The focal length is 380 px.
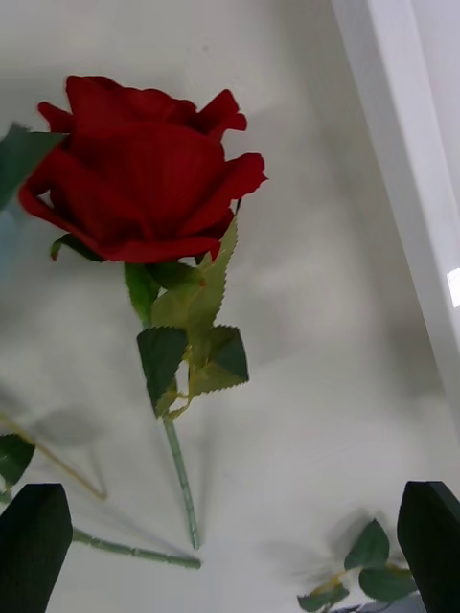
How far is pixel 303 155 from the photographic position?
0.168 m

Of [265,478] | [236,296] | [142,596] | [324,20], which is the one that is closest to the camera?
[324,20]

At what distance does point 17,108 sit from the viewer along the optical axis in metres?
0.163

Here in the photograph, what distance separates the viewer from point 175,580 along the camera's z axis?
0.316m

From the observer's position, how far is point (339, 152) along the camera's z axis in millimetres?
167

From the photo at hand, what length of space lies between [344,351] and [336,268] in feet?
0.166

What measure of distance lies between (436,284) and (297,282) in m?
0.071

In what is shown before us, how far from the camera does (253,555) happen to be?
0.297 m

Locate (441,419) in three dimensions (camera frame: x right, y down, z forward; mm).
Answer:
(134, 69, 232)

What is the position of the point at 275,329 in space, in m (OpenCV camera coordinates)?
(0.028, 0.012, 0.207)

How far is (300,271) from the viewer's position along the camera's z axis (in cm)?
19.2

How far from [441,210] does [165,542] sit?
0.298 m

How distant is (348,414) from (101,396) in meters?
0.153

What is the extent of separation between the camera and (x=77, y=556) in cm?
30.4

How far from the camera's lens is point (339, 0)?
0.470ft

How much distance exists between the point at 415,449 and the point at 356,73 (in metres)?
0.221

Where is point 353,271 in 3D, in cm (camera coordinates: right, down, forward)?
(6.5, -1.8, 19.1)

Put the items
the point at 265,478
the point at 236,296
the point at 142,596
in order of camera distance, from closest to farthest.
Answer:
the point at 236,296 → the point at 265,478 → the point at 142,596

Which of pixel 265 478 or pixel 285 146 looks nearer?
pixel 285 146

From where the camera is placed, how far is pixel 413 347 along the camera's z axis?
209 mm

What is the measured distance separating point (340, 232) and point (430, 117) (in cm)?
6.0

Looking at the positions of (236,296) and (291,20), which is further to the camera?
(236,296)

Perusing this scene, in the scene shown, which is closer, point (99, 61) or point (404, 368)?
point (99, 61)
